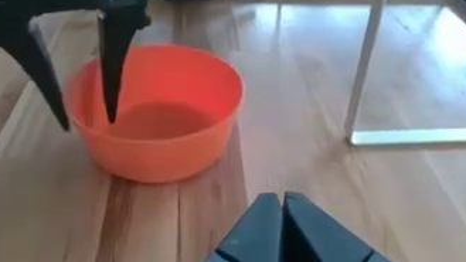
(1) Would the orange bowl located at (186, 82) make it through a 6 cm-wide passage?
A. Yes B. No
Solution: B.
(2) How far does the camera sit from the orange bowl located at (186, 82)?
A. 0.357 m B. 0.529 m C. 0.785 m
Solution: A.
